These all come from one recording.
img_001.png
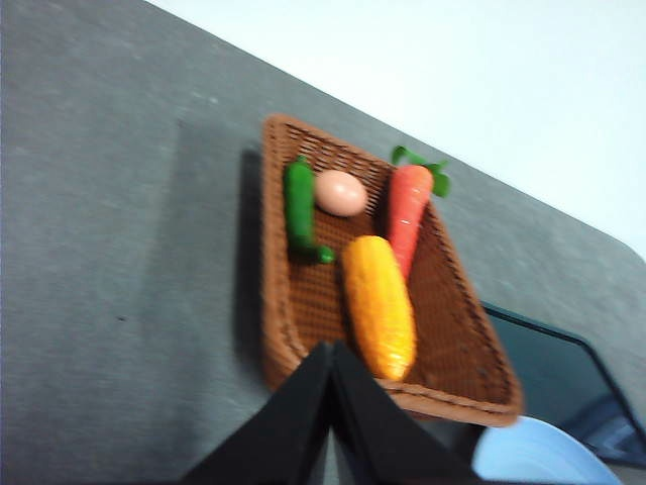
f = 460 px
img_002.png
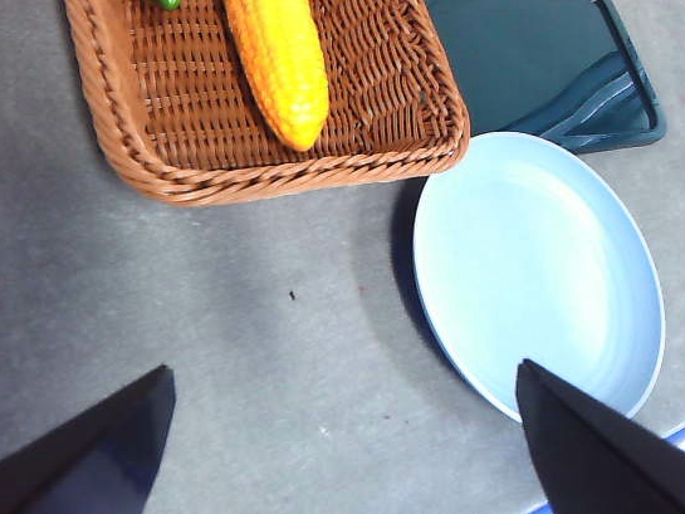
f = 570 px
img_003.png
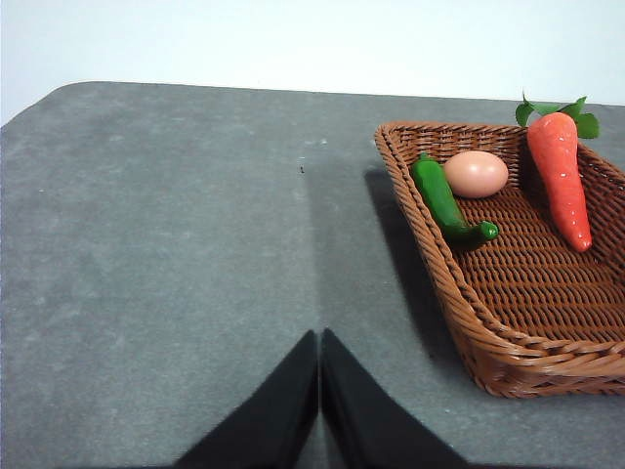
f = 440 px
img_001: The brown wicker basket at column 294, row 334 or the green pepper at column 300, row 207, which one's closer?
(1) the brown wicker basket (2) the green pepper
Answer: 1
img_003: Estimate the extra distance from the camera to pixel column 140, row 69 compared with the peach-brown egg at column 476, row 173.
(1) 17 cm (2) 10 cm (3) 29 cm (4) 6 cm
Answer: 3
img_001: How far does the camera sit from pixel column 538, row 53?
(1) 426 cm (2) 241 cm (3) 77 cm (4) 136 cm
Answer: 3
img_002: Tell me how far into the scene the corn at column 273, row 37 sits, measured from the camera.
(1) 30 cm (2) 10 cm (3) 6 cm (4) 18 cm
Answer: 1
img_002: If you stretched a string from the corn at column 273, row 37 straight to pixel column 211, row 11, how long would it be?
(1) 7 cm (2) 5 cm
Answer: 1
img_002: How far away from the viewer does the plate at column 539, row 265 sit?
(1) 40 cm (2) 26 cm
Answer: 1
